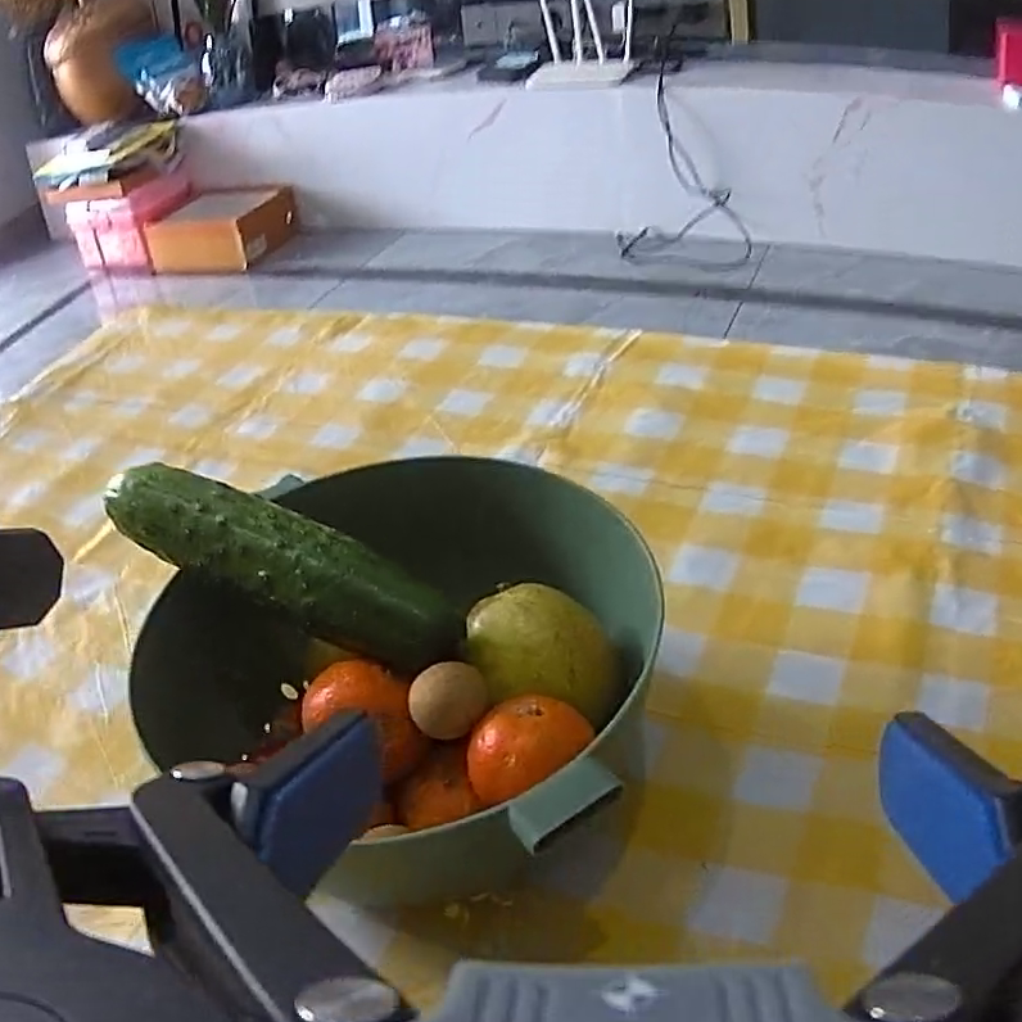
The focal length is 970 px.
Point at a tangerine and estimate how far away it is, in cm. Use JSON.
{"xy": [529, 735], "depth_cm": 29.8}
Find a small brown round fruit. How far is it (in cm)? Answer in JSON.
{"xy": [451, 695], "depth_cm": 31.3}
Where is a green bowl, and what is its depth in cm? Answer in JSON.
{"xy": [471, 527], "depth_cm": 41.2}
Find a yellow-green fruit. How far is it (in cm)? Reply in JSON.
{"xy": [529, 637], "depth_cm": 34.0}
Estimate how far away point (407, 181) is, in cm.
194.1
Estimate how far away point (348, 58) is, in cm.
210.2
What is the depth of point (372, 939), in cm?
31.1
